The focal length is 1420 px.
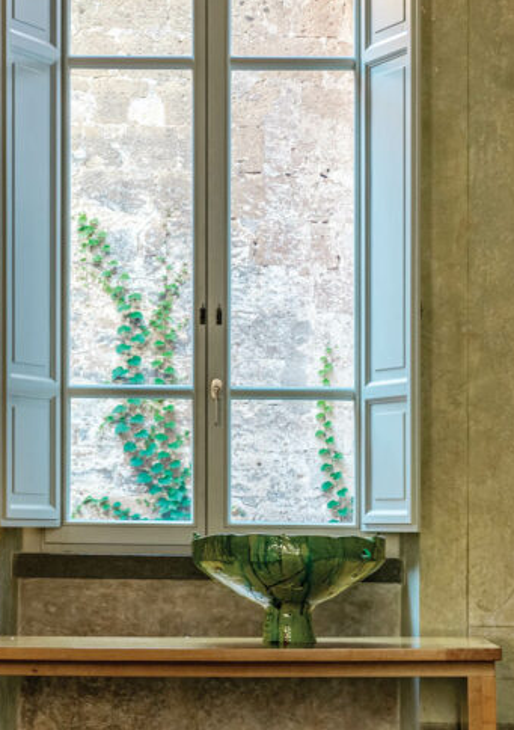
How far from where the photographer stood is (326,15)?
564 centimetres

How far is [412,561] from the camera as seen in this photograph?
5.31 metres

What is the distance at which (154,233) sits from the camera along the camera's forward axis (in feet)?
18.2

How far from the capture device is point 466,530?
5231 millimetres

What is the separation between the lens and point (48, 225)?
17.9 ft

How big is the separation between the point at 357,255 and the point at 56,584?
1.72m

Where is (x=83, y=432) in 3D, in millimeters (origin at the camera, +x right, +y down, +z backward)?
(-676, 261, -5494)

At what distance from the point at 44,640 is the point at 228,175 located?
6.31ft

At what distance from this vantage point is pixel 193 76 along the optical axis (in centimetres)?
555

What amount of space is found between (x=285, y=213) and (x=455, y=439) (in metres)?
1.11

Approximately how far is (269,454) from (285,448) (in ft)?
0.23

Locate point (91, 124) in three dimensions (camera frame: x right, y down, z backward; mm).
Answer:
(-651, -940, -5586)

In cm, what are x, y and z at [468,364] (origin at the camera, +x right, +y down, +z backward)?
(78, 0, -529)

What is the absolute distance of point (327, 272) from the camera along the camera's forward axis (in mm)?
5563

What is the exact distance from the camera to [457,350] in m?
5.29

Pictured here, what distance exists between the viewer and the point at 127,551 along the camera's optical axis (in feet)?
17.7

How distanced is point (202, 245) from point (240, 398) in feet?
2.00

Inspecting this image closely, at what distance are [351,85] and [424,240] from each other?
74 centimetres
